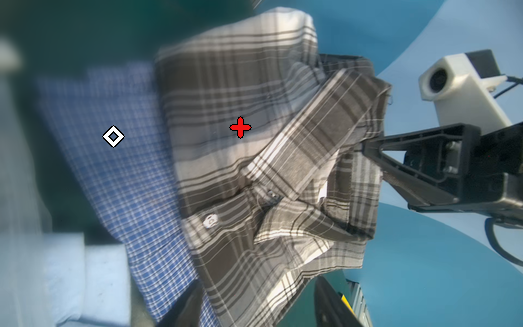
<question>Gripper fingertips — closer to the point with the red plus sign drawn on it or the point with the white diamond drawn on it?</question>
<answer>point with the red plus sign drawn on it</answer>
